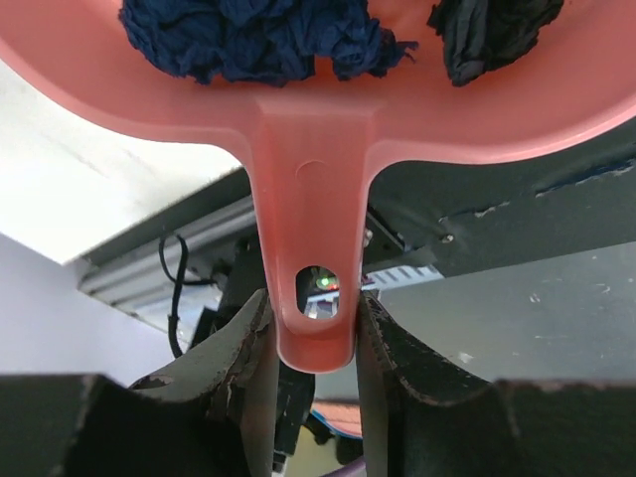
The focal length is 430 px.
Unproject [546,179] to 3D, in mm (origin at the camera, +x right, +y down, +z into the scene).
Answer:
(122, -31, 226)

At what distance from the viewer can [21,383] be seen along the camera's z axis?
0.03 metres

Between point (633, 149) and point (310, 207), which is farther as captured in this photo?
point (633, 149)

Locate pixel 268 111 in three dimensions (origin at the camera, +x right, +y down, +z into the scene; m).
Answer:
(-0.010, -0.027, 0.092)

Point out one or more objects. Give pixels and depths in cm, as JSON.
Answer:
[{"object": "dark blue wad", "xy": [254, 35], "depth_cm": 8.8}]

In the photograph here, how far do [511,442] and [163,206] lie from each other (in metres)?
0.33

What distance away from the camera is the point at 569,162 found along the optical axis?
0.21 m

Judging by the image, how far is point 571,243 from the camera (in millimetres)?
262

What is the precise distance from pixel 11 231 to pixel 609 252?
0.51m

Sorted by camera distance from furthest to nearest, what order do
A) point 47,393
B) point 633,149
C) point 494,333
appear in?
point 494,333, point 633,149, point 47,393

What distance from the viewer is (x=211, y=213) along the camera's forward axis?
0.33 meters

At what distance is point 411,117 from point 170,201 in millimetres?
263

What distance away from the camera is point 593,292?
0.30 meters

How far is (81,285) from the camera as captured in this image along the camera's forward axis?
51.6 cm

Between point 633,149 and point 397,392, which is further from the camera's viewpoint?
point 633,149

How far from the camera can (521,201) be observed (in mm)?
242

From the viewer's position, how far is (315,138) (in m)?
0.09

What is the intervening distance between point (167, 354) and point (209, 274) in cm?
28.6
